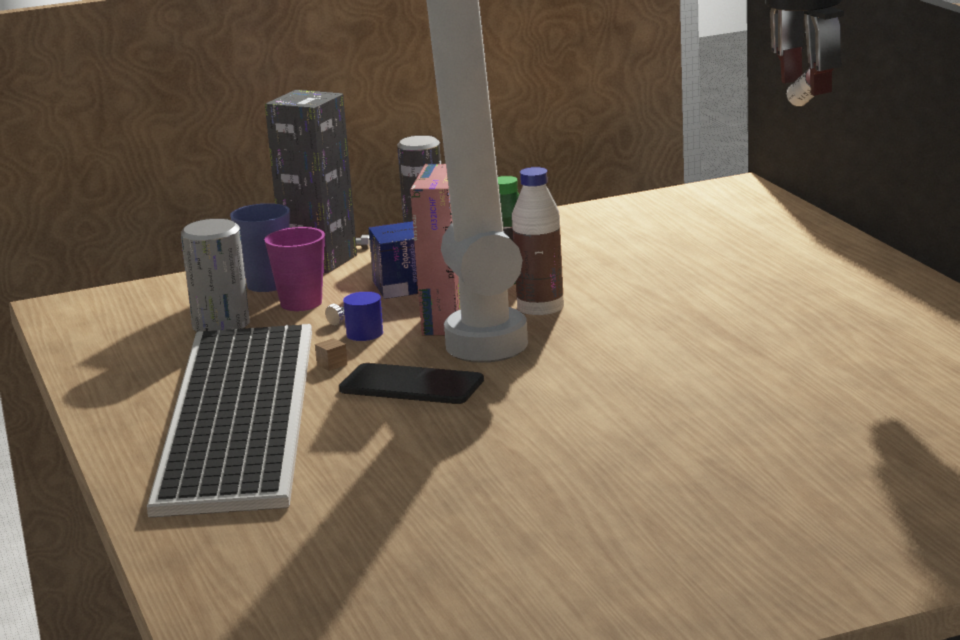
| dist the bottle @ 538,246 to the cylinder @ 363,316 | 21 centimeters |
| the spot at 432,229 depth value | 209 centimeters |
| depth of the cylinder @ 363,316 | 213 centimeters |
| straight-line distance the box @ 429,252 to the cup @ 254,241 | 27 centimeters |
